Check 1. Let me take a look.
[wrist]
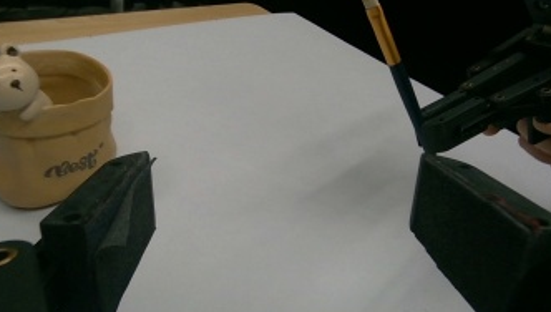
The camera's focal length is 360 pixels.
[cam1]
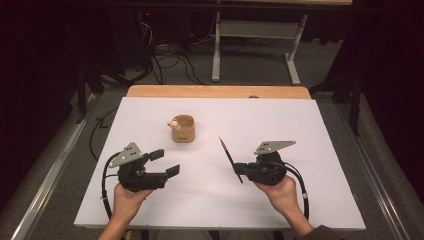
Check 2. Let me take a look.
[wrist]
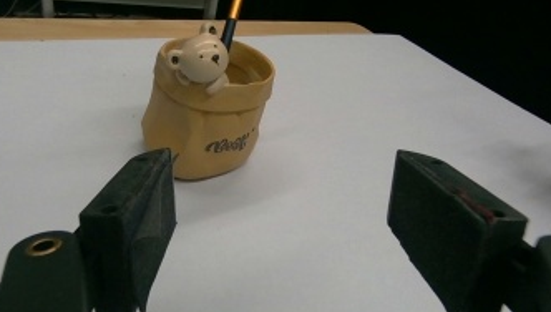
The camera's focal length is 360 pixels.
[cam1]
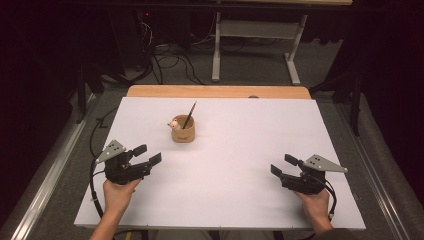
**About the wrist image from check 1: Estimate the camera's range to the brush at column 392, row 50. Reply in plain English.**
20.6 cm, roughly.

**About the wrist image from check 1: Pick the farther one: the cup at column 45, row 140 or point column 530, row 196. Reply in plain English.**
Point column 530, row 196 is the farther one.

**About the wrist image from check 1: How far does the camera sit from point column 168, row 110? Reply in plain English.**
Its depth is about 34.6 cm.

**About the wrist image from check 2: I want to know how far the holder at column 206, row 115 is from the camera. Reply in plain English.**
21.9 cm from the camera.

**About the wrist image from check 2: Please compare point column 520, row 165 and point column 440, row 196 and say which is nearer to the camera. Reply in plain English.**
That's point column 440, row 196.

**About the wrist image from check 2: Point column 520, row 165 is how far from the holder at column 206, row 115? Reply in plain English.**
About 37.7 cm apart.

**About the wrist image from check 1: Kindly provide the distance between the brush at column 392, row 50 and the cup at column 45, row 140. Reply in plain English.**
About 20.3 cm apart.

